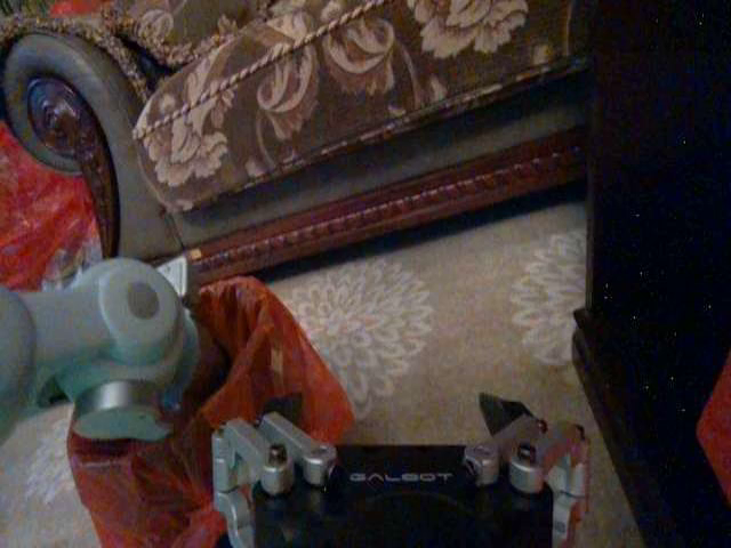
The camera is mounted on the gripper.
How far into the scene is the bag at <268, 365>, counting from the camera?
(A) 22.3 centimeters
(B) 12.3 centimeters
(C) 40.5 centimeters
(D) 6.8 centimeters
(C)
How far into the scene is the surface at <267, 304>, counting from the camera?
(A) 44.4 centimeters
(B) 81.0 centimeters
(A)
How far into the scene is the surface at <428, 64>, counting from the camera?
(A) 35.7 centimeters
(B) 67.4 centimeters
(B)
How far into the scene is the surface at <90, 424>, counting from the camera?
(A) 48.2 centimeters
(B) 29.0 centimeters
(B)
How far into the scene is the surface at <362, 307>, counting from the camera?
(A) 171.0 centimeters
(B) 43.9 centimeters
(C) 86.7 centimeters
(C)
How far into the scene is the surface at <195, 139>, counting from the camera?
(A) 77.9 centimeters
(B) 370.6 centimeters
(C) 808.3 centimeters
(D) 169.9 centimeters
(A)
